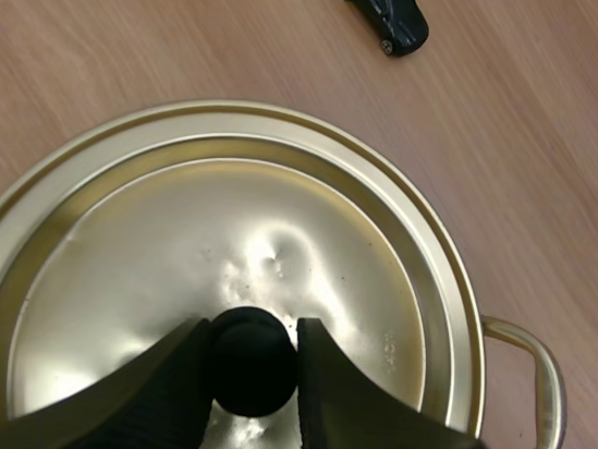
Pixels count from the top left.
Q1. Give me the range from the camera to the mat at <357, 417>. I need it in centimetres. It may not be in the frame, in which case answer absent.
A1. absent

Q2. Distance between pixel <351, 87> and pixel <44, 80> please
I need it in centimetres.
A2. 16 cm

